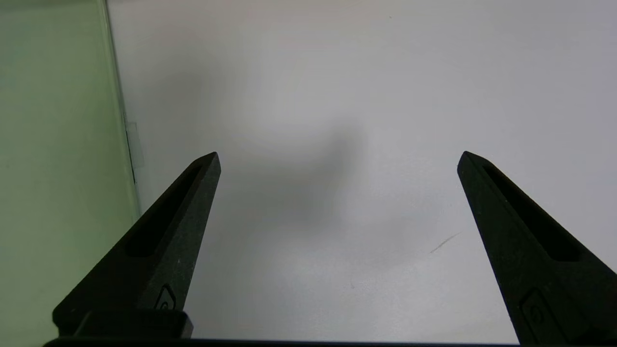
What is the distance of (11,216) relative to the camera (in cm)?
20.2

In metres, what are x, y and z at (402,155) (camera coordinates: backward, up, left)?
(-0.222, 0.014, -0.065)

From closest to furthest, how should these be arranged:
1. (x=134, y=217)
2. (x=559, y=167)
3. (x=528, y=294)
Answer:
1. (x=528, y=294)
2. (x=134, y=217)
3. (x=559, y=167)

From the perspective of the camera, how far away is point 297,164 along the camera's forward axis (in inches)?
8.57

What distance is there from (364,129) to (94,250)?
19.9 centimetres

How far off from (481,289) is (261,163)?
178 millimetres

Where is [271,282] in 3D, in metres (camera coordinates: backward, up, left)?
(-0.211, -0.072, 0.027)

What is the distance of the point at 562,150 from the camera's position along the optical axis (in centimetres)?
23.0

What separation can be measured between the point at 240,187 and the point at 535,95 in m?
0.228

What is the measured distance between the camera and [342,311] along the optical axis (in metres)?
0.213

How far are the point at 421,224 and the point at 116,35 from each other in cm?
25.1

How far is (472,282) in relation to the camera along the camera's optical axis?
21.9cm

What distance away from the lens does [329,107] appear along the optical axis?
0.222 m

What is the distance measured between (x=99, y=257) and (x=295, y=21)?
21.0 centimetres

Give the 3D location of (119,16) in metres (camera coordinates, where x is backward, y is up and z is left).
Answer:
(-0.217, 0.112, 0.134)

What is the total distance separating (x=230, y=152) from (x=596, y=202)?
0.884ft

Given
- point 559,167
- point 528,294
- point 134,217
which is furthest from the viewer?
point 559,167

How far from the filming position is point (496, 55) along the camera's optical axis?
232mm

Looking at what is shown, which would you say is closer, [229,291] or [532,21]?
[229,291]

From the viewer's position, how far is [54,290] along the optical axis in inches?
7.93

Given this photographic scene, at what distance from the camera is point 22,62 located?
0.685 ft

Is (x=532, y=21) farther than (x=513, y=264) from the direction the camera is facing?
Yes
